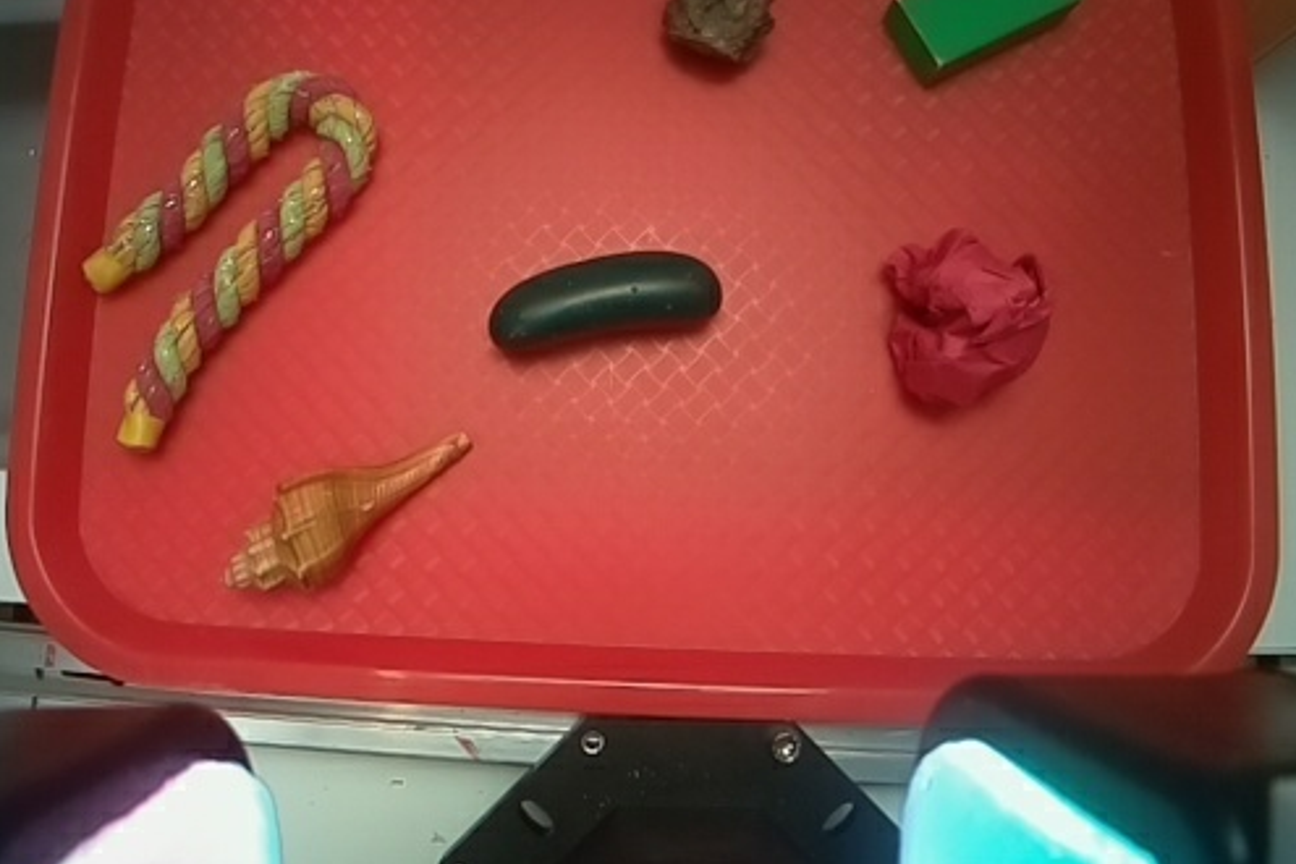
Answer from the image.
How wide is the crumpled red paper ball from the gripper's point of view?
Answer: ~0.047 m
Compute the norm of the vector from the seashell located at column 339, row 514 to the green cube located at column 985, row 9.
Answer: ~0.273 m
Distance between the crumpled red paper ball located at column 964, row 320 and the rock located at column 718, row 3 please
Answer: ~0.131 m
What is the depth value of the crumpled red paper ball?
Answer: ~0.254 m
